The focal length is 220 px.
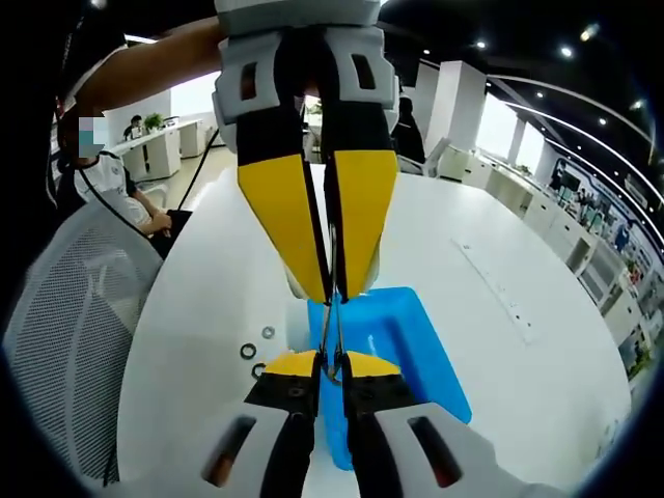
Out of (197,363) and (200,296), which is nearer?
(197,363)

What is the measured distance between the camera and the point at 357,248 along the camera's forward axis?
0.219ft

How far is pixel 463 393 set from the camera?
13.8cm

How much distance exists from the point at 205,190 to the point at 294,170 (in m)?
2.621

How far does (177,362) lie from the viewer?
0.172 m

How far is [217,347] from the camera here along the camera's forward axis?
0.201 m

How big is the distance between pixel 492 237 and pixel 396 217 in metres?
0.299

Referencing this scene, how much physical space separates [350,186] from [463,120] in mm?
4570

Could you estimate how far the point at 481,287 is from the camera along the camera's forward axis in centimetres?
33.1

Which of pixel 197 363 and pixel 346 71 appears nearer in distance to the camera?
pixel 346 71

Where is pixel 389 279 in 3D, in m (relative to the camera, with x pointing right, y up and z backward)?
(0.084, -0.040, -0.324)

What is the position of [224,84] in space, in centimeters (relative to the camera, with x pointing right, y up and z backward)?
(-4.4, 6.8, -6.0)

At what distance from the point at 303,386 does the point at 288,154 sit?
8.2 cm

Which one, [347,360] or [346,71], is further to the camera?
[347,360]

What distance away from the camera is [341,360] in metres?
0.103

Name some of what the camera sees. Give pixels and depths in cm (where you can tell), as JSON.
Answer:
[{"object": "tweezers", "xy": [330, 330]}, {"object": "blue container", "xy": [420, 358], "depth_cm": 20.2}]

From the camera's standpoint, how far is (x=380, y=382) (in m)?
0.074

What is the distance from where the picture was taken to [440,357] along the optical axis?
176mm
